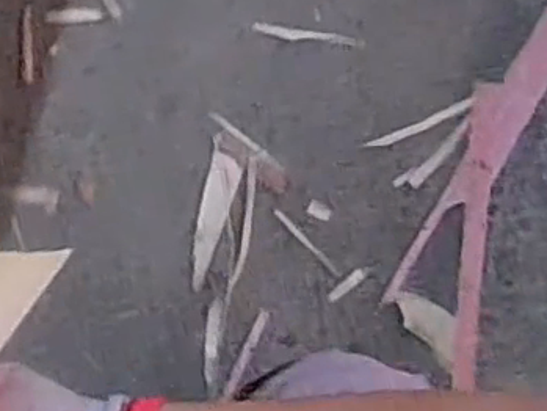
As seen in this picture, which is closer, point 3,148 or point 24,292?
point 24,292

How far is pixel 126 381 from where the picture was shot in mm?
1491

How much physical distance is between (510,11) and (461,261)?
0.42m

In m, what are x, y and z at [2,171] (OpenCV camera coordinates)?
(-0.448, -0.056, 1.517)

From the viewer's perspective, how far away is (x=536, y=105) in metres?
1.58

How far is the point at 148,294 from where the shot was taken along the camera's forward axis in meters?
1.50

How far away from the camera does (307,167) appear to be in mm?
1550

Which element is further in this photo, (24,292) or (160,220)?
(160,220)

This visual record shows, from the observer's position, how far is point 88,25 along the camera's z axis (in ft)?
4.94

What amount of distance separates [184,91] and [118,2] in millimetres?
179

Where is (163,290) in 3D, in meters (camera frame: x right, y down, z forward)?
(-0.178, 0.139, 1.508)

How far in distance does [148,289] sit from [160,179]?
0.591 ft

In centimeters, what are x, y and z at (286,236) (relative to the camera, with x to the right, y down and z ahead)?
(2.0, 5.0, 153.2)

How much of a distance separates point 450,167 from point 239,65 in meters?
0.39

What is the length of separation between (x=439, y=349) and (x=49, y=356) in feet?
2.07

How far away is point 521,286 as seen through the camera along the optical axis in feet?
5.16

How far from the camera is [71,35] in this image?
1508 millimetres

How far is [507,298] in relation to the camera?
1.58 m

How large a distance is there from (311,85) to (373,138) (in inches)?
5.38

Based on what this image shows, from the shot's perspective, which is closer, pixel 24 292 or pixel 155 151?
pixel 24 292

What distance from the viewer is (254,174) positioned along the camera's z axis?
5.037 feet
